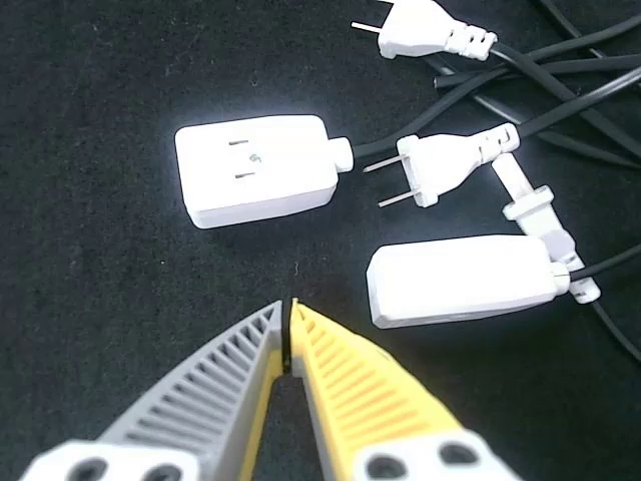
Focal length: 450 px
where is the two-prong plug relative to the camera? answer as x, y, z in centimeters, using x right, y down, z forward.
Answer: (4.3, -2.0, 14.9)
